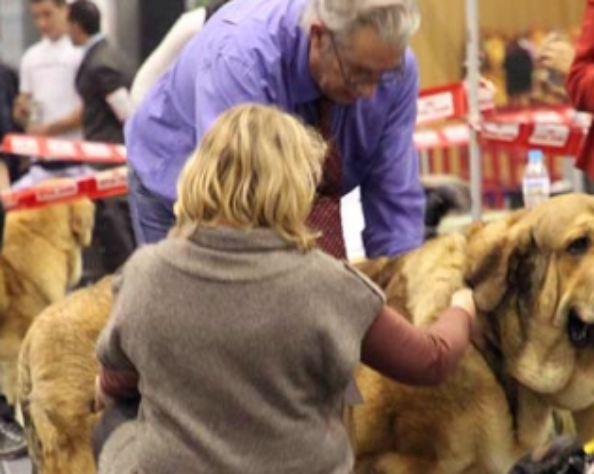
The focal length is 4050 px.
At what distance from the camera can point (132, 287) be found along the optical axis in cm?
806

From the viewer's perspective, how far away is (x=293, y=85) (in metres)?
8.61

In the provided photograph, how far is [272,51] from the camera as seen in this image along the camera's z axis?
8.50 meters

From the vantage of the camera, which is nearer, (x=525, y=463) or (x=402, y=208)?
(x=402, y=208)

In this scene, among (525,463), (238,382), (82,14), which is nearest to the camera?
(238,382)

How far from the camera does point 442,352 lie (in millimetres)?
8211

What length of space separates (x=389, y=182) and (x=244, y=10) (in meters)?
0.62

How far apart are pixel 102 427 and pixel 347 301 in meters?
0.77

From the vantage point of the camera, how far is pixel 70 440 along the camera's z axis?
28.7 ft

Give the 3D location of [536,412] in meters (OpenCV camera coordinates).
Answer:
(0.53, 0.39, 8.97)

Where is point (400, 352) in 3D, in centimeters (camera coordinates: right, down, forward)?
(21, 23, 813)

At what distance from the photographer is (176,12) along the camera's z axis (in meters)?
28.3

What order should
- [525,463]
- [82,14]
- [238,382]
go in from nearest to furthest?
[238,382] < [525,463] < [82,14]

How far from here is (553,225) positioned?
29.8 feet

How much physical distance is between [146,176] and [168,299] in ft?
3.76

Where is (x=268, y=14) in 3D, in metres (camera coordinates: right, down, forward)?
(-0.06, -0.47, 8.59)

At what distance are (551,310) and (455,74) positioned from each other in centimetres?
2122

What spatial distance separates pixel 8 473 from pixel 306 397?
755 cm

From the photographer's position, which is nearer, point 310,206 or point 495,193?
point 310,206

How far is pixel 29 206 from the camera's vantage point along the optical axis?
17065 mm

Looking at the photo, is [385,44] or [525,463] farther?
[525,463]

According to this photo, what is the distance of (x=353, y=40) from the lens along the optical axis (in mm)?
8308

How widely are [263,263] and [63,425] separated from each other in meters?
0.98
